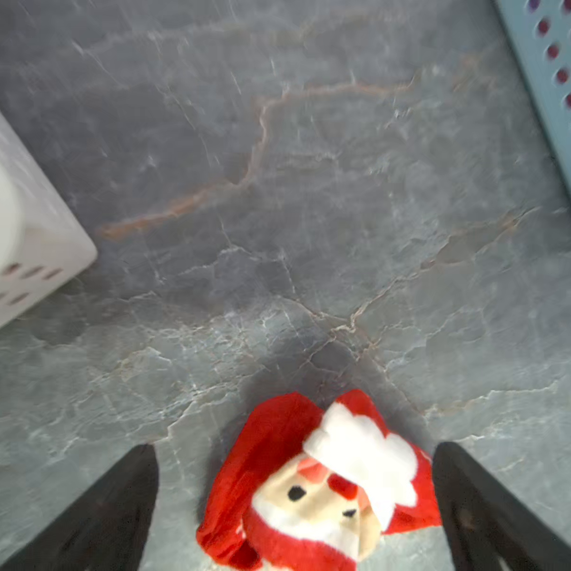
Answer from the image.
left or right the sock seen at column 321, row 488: right
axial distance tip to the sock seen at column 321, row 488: 2 centimetres
